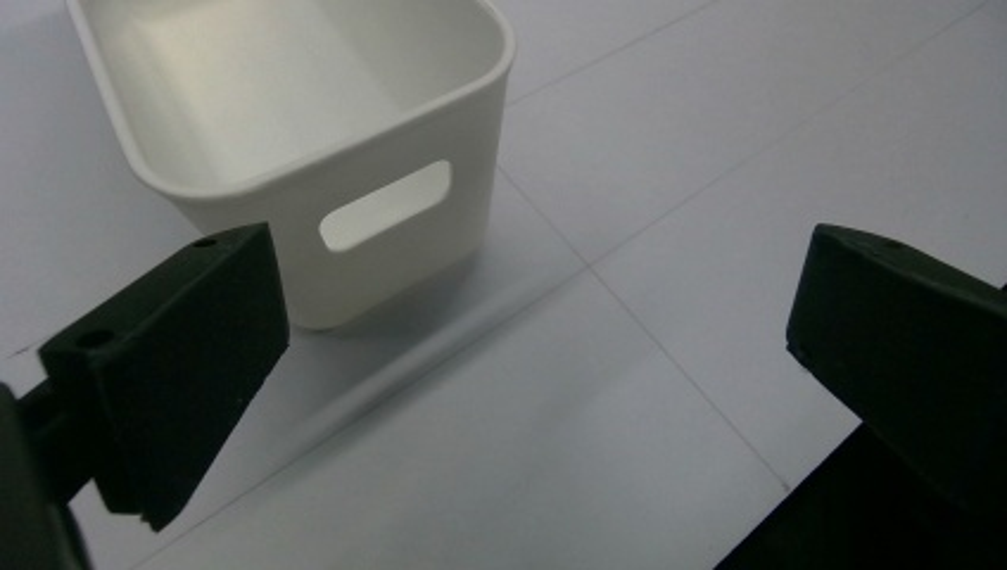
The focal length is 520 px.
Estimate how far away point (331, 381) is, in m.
0.188
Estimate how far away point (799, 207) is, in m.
0.233
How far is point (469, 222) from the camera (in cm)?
18.4
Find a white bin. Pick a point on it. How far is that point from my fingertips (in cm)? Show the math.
Where the fingertips would meet: pixel (526, 262), depth: about 10.8 cm
White bin: pixel (305, 112), depth: about 24.4 cm
Ahead = object depth - fingertip depth = 24.4 - 10.8 = 13.6 cm
Right of the fingertips: about -9.9 cm
Down from the fingertips: about -7.8 cm
Distance = sqrt(ahead^2 + right^2 + down^2) = sqrt(13.6^2 + (-9.9)^2 + (-7.8)^2) = 18.5 cm
